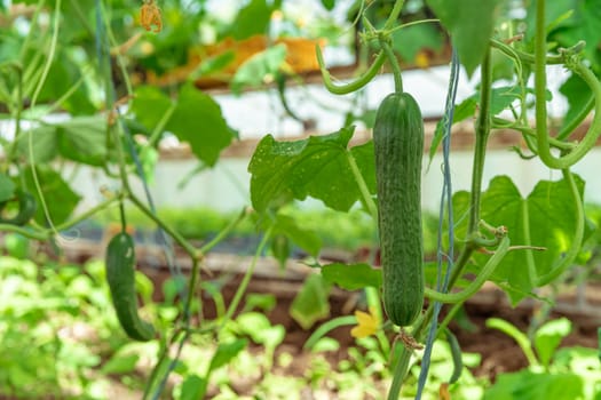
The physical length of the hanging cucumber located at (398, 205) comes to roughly 15.7 centimeters.
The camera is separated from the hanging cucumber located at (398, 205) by 73.0 centimeters.
